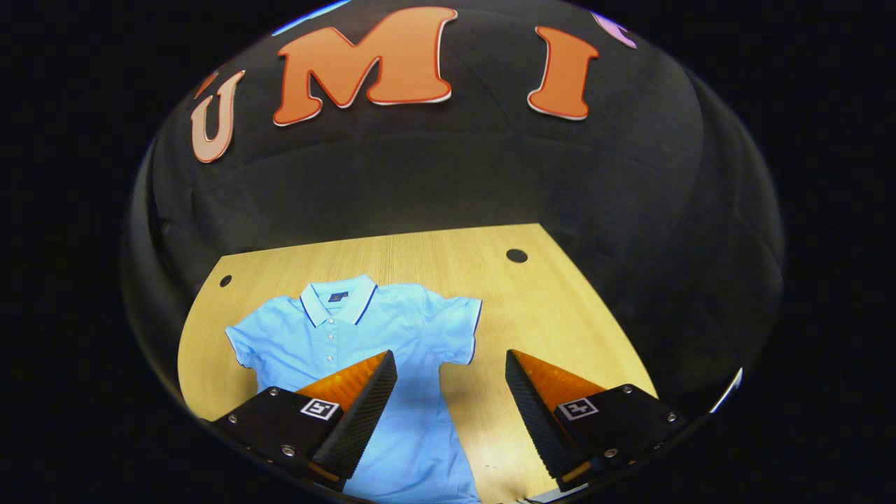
The width of the sleeve seen at (449, 313) is 9cm.
